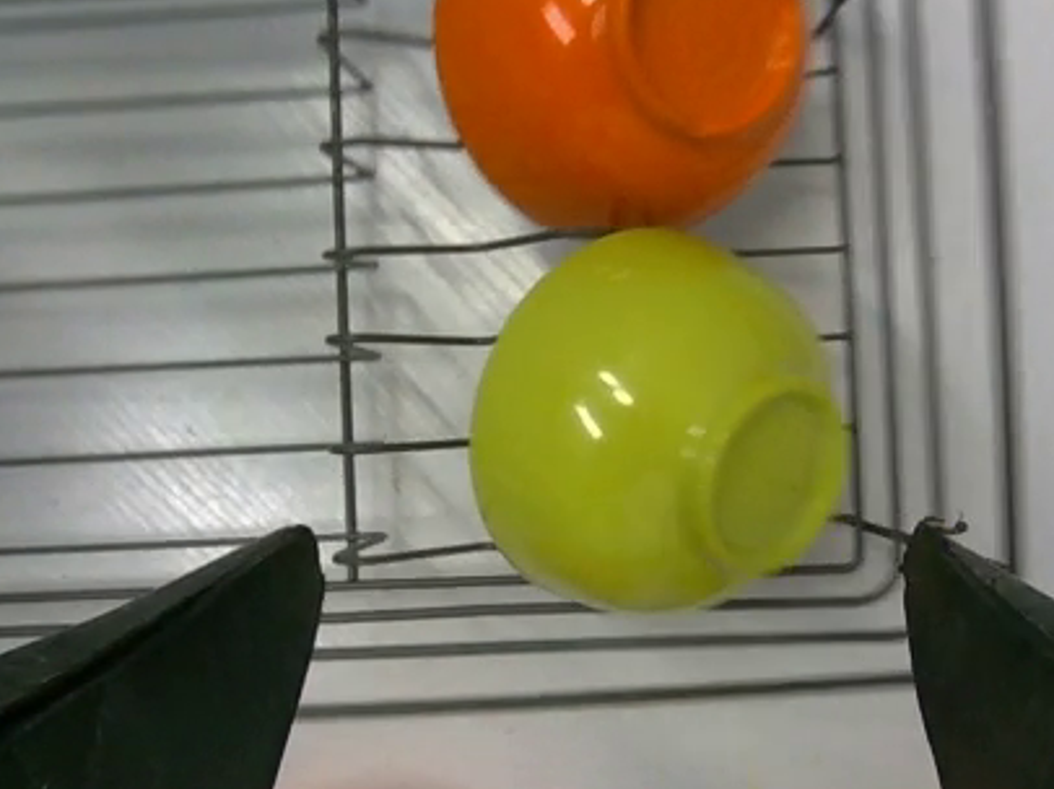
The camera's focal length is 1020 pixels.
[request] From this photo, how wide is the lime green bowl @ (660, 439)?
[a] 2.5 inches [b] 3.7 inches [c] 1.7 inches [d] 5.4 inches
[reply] b
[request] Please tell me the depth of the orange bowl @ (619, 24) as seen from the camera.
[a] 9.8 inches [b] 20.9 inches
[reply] a
